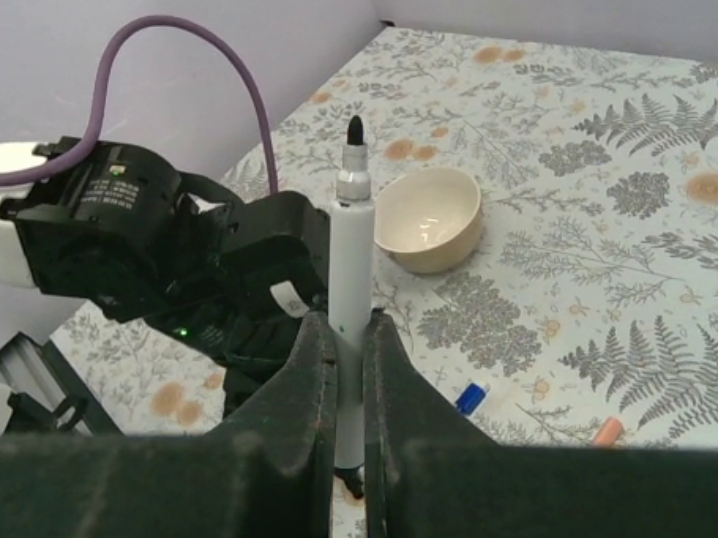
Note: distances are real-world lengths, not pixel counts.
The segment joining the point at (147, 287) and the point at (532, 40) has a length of 708 mm.
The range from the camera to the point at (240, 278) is 336 mm.
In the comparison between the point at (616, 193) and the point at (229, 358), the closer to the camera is the point at (229, 358).
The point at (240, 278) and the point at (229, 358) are 78 mm apart.
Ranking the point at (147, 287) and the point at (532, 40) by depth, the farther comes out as the point at (532, 40).
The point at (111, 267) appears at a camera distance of 306 mm.
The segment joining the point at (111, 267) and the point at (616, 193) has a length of 485 mm.
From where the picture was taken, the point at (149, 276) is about 313 mm away.
